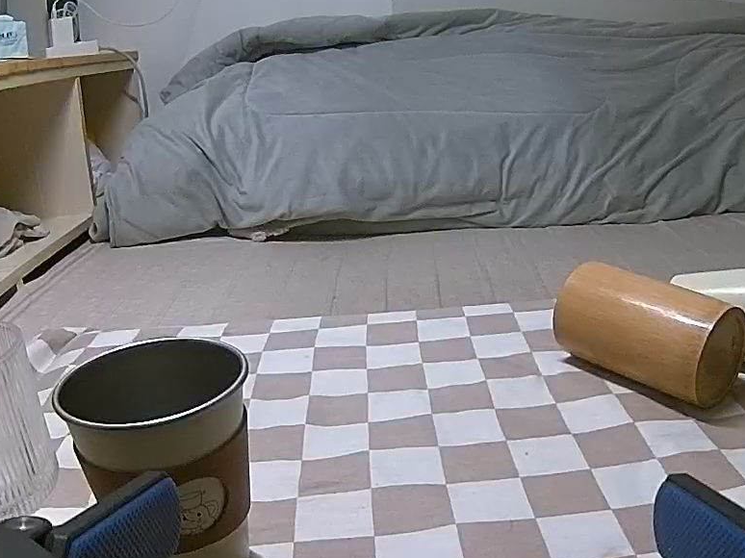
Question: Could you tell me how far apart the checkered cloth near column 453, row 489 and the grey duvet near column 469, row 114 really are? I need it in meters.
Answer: ~0.917 m

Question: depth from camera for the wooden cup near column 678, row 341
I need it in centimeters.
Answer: Its depth is about 42.8 cm.

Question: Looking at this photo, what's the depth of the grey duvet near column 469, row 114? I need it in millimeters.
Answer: Estimated at 1188 mm.

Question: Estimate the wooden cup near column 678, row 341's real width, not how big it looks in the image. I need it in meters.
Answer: Something like 0.067 m.

